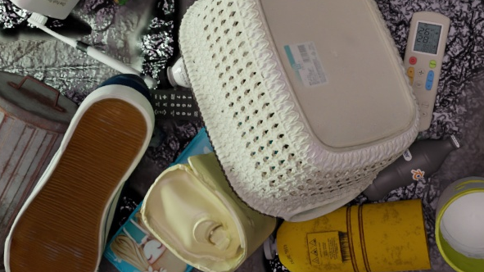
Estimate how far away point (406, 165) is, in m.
0.75
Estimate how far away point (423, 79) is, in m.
0.77
